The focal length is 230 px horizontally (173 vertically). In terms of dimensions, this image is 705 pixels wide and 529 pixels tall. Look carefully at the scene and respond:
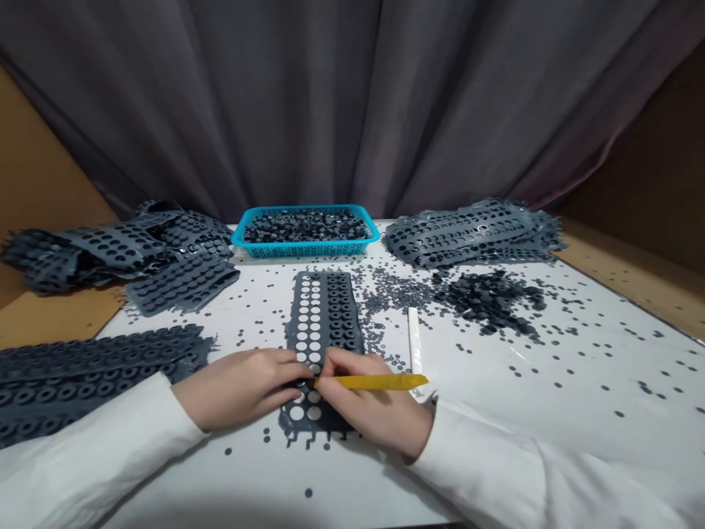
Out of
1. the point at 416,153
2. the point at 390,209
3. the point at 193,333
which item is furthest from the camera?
the point at 390,209

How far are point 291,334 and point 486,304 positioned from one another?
29.0 centimetres

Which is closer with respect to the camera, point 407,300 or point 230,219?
point 407,300

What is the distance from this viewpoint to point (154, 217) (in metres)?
0.406

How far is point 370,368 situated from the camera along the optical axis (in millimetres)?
219

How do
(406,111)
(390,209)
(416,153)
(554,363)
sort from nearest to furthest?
(554,363), (406,111), (416,153), (390,209)

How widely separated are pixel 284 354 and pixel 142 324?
246 mm

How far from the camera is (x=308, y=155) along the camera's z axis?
17.80 inches

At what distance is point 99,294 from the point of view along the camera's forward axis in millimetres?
325

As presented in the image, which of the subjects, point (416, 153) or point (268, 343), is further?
point (416, 153)

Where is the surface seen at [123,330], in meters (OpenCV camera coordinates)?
(-0.323, 0.125, 0.282)

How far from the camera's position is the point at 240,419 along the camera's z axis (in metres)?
0.190

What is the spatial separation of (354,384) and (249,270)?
30.5 cm

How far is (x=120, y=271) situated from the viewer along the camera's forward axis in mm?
326

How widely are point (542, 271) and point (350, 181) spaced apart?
0.438 m

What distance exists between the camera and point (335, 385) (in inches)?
8.23

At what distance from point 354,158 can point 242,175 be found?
0.250 metres

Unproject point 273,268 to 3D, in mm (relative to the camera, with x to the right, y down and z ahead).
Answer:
(-152, 10, 423)

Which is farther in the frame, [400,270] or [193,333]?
[400,270]

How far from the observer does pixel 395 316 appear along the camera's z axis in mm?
357

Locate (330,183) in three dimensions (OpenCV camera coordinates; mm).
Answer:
(-51, -245, 512)

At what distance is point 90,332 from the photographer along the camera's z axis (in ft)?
0.883

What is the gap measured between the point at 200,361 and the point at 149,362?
0.051 meters
